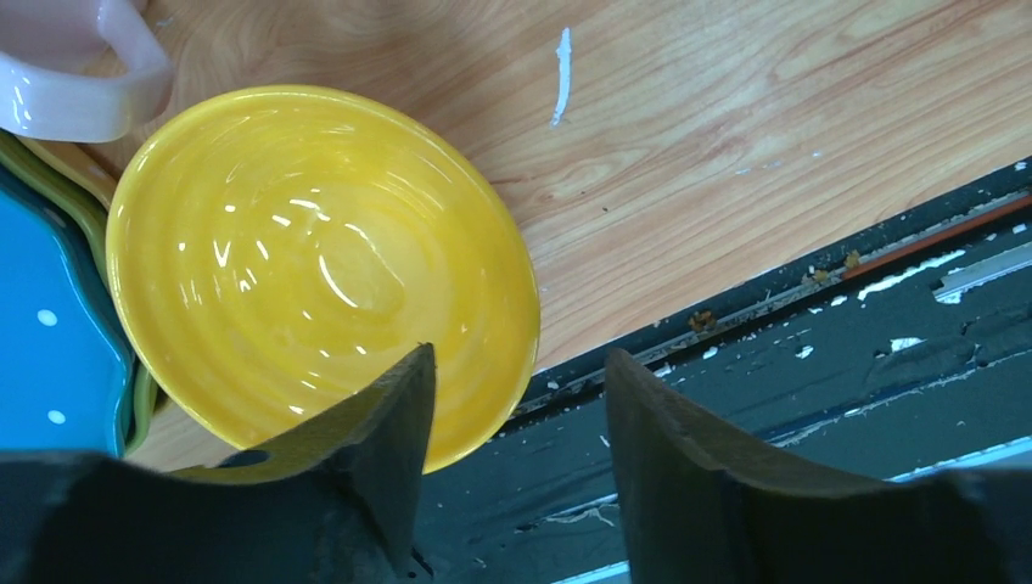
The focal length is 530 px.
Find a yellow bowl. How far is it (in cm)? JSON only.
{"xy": [317, 248], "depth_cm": 19.6}
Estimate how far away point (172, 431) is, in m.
0.28
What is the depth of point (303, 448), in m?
0.08
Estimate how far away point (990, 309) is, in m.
0.23
